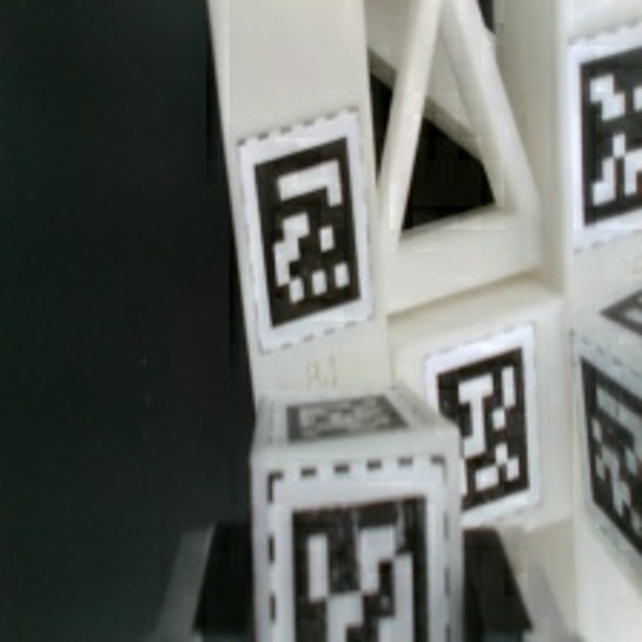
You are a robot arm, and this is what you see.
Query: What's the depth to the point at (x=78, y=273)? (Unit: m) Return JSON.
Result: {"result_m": 0.19}
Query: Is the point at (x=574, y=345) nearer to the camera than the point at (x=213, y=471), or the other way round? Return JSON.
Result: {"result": "point at (x=574, y=345)"}
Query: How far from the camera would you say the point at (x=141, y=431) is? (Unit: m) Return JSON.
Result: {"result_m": 0.19}
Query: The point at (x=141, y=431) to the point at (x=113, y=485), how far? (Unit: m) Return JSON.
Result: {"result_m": 0.02}
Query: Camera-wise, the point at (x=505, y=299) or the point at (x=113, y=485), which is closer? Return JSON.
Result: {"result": "point at (x=505, y=299)"}
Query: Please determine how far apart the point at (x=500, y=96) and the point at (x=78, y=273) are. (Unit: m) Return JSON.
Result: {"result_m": 0.16}
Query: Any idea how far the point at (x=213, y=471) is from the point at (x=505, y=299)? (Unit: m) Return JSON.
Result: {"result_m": 0.14}
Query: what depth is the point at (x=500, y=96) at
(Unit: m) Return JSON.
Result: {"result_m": 0.10}
